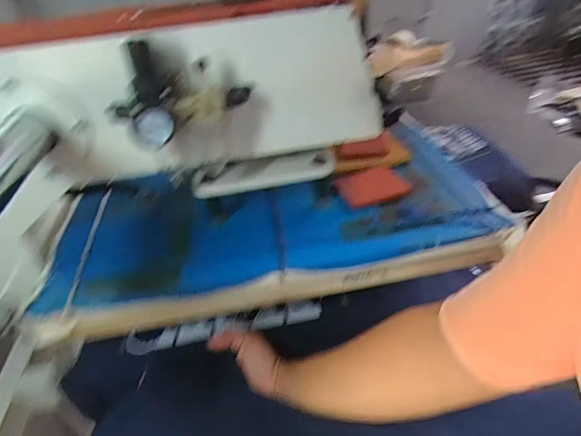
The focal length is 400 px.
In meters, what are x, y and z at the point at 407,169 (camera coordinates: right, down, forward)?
(0.188, -0.078, 0.648)

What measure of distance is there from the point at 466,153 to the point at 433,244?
4.646 feet

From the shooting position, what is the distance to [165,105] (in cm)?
41.1

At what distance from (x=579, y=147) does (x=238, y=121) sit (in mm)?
2354

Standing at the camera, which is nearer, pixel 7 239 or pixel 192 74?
pixel 192 74

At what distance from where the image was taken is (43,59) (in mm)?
403

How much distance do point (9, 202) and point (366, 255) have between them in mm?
433

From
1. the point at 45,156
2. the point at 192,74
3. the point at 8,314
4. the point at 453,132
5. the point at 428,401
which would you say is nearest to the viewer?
the point at 428,401

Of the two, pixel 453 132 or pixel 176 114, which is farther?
pixel 453 132

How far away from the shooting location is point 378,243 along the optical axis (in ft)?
1.661

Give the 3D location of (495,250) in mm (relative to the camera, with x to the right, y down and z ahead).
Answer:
(263, 42, 518)

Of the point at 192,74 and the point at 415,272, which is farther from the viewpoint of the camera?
the point at 415,272

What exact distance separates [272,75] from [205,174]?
0.152m

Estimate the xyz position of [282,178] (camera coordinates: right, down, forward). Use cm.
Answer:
(-1.0, -5.2, 53.1)

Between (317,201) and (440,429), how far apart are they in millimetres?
306

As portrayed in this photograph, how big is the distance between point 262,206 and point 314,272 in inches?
5.16

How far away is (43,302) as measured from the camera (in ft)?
1.543

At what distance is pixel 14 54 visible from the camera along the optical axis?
0.400m

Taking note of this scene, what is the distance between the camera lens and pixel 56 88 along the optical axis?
42.9 cm

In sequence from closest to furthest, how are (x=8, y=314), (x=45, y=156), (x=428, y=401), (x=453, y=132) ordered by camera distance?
(x=428, y=401) < (x=45, y=156) < (x=8, y=314) < (x=453, y=132)

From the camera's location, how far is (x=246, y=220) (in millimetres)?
552

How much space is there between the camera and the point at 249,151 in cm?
50.8

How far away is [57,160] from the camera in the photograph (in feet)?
1.580
